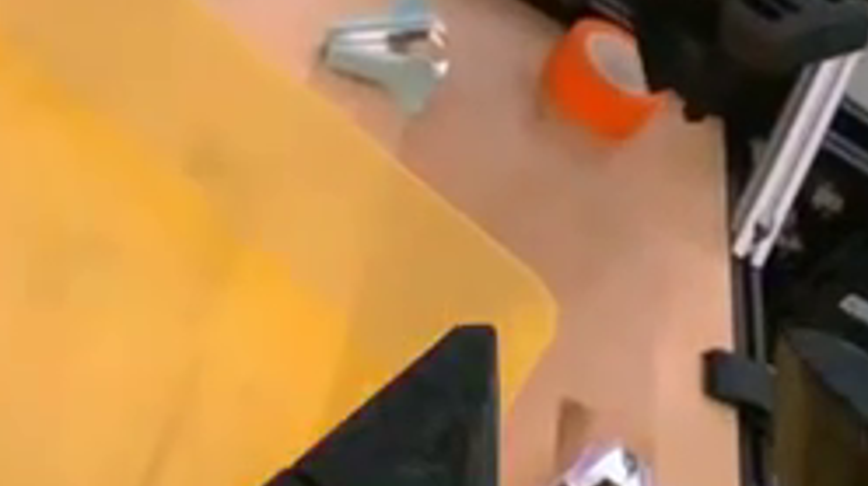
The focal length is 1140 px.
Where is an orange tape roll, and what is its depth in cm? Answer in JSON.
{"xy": [596, 82], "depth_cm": 58.7}
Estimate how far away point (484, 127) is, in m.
0.549
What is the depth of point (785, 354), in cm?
10.1
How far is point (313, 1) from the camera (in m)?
0.539
